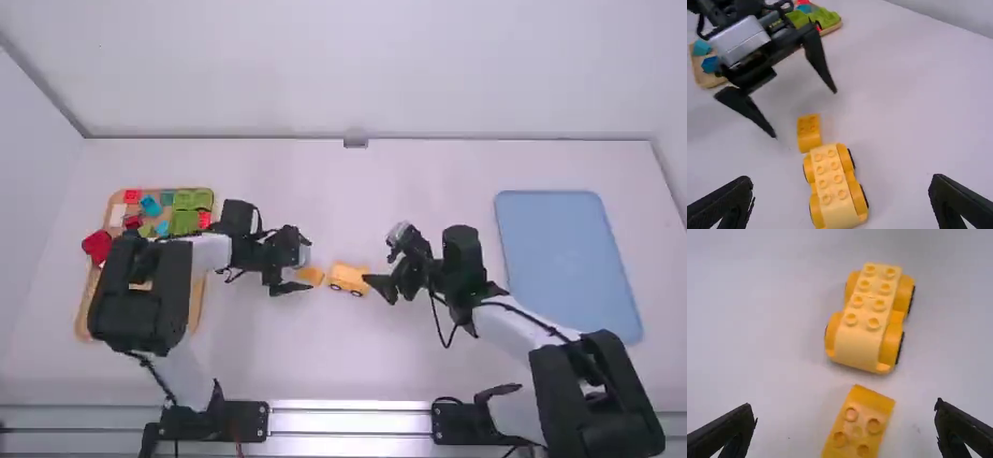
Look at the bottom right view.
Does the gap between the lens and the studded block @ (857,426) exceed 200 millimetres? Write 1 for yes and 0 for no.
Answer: 0
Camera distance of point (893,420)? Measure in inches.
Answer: 5.4
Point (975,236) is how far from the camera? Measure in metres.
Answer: 0.209
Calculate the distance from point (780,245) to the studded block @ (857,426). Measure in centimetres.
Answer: 24.8
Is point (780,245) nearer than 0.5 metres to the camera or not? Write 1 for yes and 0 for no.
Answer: 1
